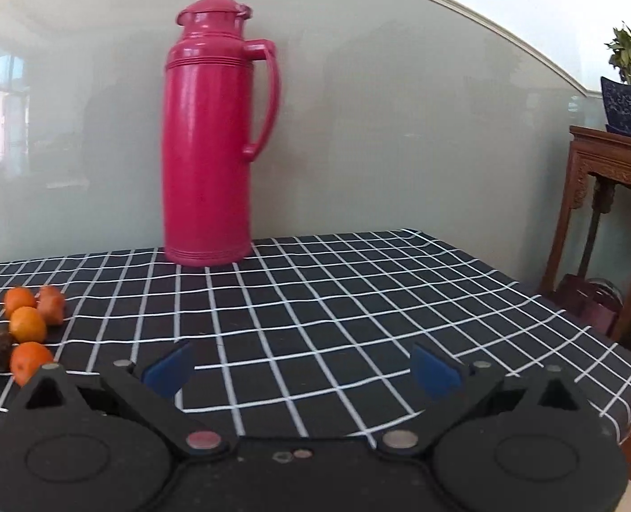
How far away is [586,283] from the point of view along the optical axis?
2.501 ft

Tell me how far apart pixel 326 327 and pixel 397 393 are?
10.8 centimetres

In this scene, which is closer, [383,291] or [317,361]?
[317,361]

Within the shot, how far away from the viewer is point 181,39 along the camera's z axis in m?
0.364

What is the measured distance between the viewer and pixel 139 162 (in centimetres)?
47.0

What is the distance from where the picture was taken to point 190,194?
0.416m

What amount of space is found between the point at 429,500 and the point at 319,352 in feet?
0.806

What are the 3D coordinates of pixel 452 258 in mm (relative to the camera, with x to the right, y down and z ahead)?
(230, 3, 523)

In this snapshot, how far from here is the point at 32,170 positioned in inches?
15.49

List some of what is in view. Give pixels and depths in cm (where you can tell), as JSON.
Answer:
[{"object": "tall pink thermos", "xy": [210, 140], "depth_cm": 39.7}, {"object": "potted plant", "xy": [630, 90]}]

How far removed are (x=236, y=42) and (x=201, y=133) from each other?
0.134 metres

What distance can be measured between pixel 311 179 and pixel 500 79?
0.589 meters

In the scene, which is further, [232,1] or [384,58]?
[384,58]

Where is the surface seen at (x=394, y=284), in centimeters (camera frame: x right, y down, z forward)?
(10.3, 3.7, 42.2)

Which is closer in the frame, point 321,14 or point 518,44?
point 321,14

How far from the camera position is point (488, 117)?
69.4cm

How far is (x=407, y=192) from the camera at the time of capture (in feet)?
2.210

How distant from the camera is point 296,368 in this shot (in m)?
0.258
